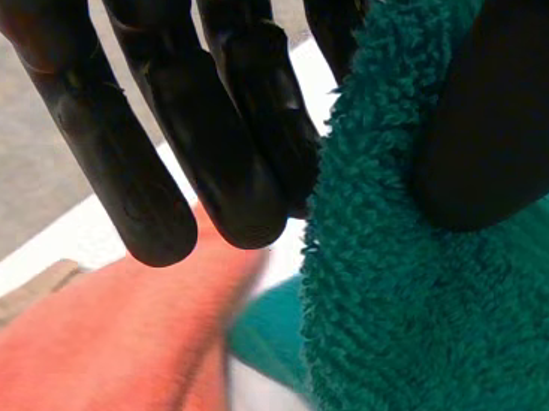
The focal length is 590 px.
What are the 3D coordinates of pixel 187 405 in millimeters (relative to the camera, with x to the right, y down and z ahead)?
(-35, 81, 234)

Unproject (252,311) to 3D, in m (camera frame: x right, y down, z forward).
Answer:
(-0.011, 0.053, 0.292)

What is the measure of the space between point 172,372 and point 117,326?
52 mm

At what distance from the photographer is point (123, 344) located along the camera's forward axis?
0.843 ft

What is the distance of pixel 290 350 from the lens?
0.261 metres

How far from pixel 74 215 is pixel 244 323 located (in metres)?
0.427

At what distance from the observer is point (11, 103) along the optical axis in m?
0.642

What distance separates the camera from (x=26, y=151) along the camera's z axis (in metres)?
0.659

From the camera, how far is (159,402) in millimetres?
229

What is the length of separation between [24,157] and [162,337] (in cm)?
47.4

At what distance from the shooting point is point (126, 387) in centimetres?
23.2

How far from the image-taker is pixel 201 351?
0.256 meters

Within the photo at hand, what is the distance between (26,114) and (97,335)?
0.435 meters

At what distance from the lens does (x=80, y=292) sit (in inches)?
12.65

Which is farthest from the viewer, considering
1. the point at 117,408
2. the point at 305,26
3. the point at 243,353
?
the point at 305,26

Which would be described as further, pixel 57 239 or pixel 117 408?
pixel 57 239

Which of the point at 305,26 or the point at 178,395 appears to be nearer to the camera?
the point at 178,395

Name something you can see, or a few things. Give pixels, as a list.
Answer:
- green towel (513, 383)
